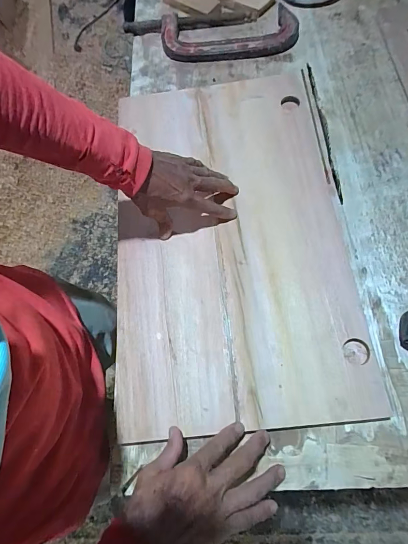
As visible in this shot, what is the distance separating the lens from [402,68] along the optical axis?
61.8cm

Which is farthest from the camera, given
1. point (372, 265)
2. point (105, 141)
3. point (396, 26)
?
point (396, 26)

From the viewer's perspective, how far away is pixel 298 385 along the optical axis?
1.400ft

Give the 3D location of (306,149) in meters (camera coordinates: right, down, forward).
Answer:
(0.176, -0.211, 0.567)

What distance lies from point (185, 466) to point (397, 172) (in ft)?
1.771

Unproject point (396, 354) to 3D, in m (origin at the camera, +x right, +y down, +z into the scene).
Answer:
(0.259, 0.112, 0.445)

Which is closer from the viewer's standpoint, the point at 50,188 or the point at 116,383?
the point at 116,383

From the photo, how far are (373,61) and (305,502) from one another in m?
1.253

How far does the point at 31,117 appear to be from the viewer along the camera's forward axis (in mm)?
331

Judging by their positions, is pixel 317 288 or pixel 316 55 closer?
pixel 317 288

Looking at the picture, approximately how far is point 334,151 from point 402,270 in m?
0.234

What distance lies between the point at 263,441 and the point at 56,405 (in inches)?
9.47

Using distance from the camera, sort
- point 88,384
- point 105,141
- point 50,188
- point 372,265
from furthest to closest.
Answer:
point 50,188, point 372,265, point 88,384, point 105,141

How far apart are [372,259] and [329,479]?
1.003 feet

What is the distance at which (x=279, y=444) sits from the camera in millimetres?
422

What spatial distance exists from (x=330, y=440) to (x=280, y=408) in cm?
7.5

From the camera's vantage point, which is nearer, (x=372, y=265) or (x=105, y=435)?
(x=105, y=435)

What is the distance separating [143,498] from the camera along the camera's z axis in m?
0.332

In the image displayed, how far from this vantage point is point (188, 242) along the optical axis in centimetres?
51.9

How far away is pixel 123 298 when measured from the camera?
495 millimetres

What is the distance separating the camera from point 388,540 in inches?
40.39

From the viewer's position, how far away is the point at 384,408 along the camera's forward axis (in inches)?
16.33

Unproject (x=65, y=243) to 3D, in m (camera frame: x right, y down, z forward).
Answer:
(-0.672, -0.139, 1.596)
